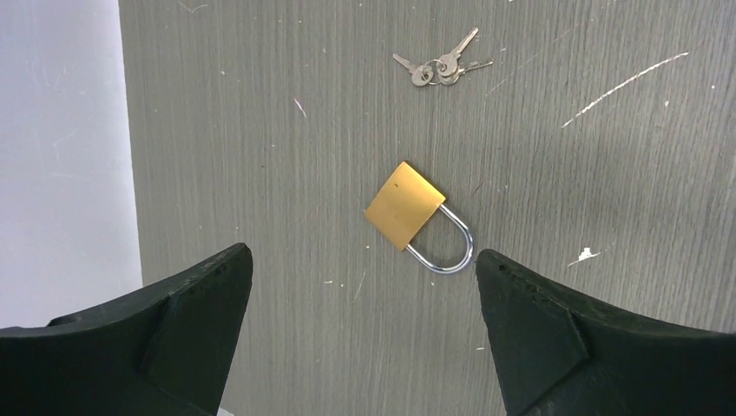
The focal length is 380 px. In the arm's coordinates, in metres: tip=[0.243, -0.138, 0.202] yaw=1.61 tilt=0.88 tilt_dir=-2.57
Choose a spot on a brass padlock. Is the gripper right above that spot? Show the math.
Brass padlock: at (404, 206)
Going straight down, the gripper lands at: (485, 203)
Offset right in the picture ≈ -0.064 m
Offset up in the picture ≈ -0.005 m
Picture right, in the arm's axes = (cos(yaw), sin(yaw)) = (cos(1.61), sin(1.61)) = (-0.039, 0.999)
Picture up, in the arm's axes = (-sin(yaw), cos(yaw)) = (-0.999, -0.039)
Move = offset right · picture right + offset up · picture up = -0.064 · (-0.039, 0.999) + (-0.005) · (-0.999, -0.039) = (0.007, -0.064) m
New position = tip + move = (0.243, -0.138) + (0.007, -0.064) = (0.250, -0.202) m
Length of the move = √(0.007² + (-0.064)²) = 0.064 m
Lined up (within 0.02 m)? 0.064 ≥ 0.02, so no
